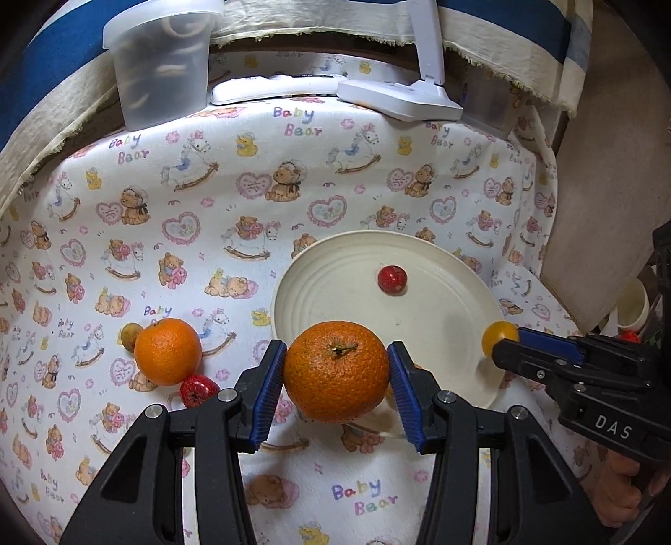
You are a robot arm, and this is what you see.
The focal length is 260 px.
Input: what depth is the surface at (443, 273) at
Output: 24.0cm
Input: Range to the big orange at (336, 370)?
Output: 9.7cm
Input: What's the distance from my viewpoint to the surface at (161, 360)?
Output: 12.5cm
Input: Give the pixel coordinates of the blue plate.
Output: not found
